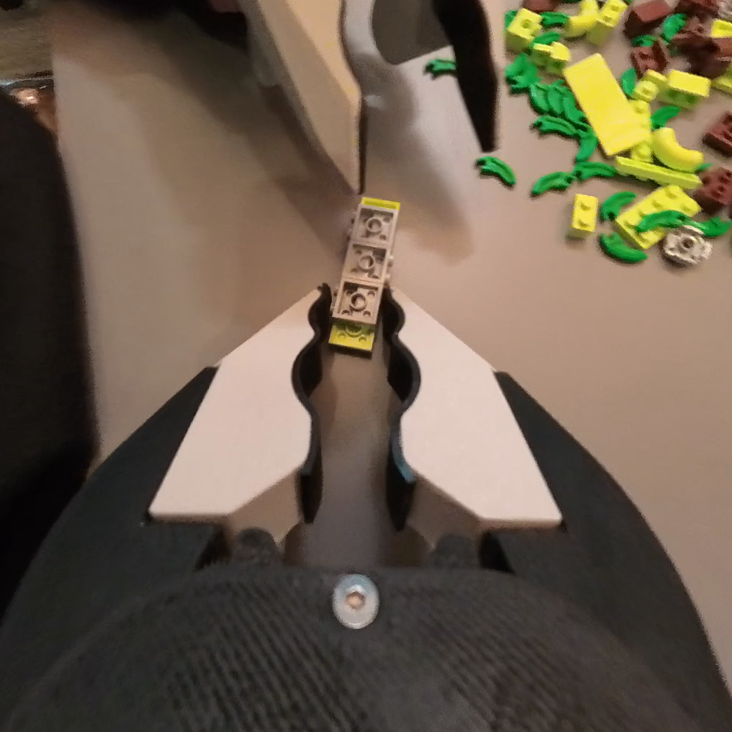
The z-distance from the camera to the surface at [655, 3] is 0.17 metres.
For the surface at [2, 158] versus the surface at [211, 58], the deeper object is the surface at [211, 58].
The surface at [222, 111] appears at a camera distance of 0.17 metres.
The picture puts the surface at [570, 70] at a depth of 0.17 metres.
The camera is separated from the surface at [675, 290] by 0.16 metres.
